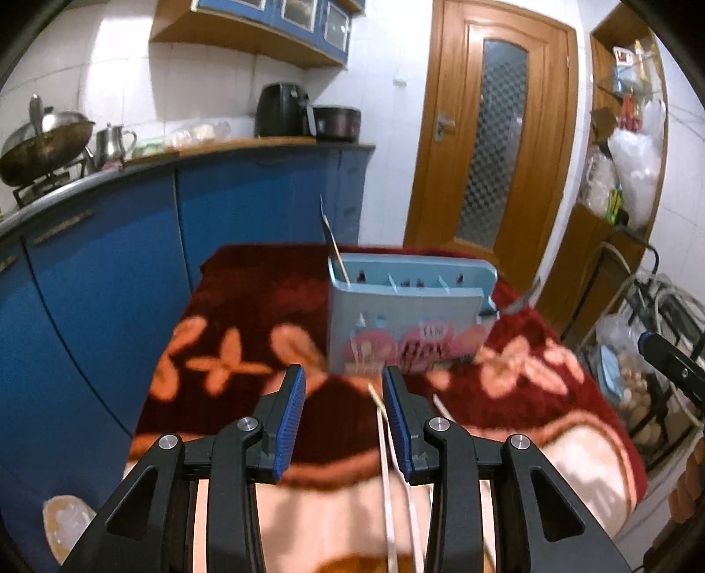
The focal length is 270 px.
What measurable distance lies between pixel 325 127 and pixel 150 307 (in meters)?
1.199

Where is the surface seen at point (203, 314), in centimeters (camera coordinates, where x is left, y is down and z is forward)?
(19.4, 1.7, 33.4)

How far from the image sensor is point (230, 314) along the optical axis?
0.341 meters

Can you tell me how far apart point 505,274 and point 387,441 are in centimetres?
158.1

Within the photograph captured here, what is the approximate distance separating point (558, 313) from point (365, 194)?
4.223 ft

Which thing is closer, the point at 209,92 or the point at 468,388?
the point at 468,388

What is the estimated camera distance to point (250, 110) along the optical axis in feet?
3.599

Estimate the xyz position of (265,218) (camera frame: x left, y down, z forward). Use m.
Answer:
(0.271, -0.277, 0.855)

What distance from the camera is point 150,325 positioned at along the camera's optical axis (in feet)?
1.802

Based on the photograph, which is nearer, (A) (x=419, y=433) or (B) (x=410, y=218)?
(A) (x=419, y=433)

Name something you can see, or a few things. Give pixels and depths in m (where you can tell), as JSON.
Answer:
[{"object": "wooden door", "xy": [489, 132], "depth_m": 1.116}, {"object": "light blue utensil holder", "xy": [410, 317], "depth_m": 0.244}, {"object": "chopstick", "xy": [339, 259], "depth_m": 0.258}, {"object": "wire rack", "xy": [652, 379]}]

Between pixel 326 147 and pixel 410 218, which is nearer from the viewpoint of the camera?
pixel 326 147

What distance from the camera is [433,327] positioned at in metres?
0.255

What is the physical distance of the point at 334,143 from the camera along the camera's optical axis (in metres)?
1.045

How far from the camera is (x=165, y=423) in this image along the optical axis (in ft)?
0.646

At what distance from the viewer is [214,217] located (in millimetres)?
651

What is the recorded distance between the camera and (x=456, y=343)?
0.911 ft

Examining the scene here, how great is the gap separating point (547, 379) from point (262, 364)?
36.5cm
